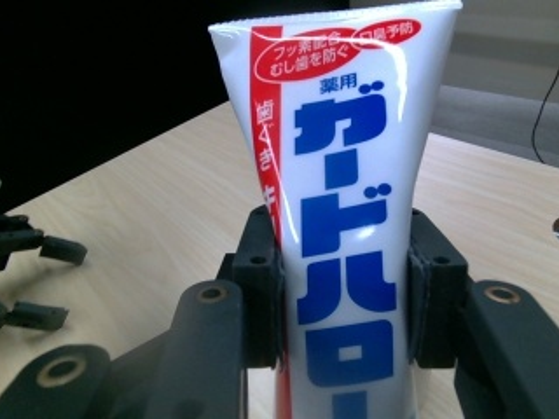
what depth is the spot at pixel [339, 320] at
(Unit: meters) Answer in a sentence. Relative to the camera, the spot at pixel [339, 320] sits at a depth of 0.083m.
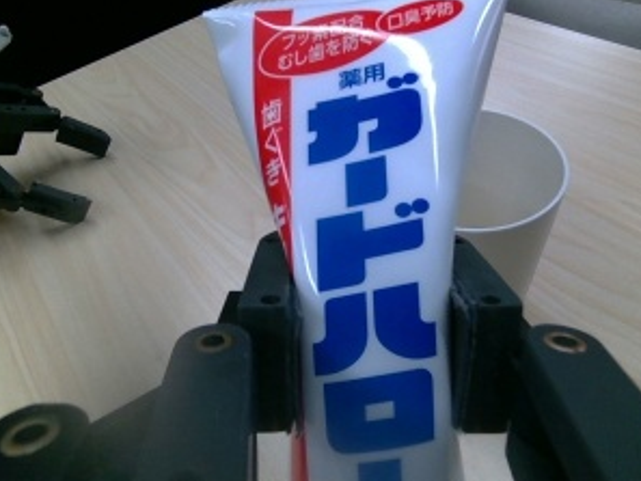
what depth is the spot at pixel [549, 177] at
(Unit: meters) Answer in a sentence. Relative to the camera, the spot at pixel [549, 177] sits at a depth of 0.194m.
